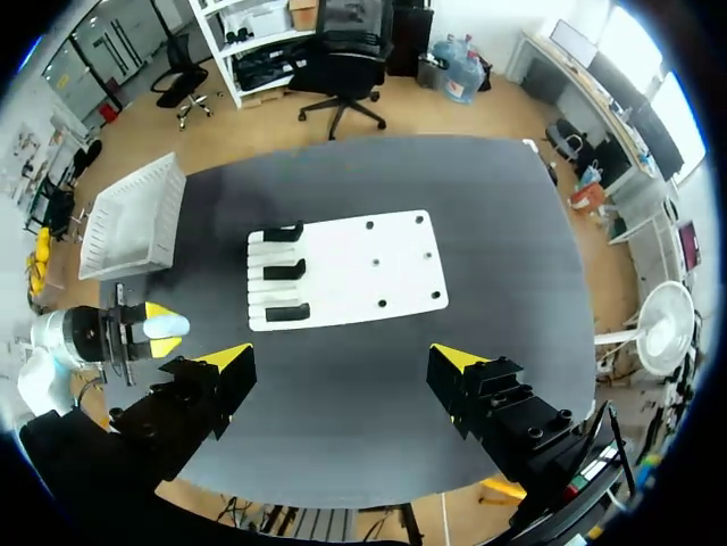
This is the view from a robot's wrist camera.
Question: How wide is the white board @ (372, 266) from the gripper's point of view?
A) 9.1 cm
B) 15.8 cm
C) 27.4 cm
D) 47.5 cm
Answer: B) 15.8 cm

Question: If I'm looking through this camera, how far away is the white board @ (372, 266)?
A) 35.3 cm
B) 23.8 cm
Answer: A) 35.3 cm

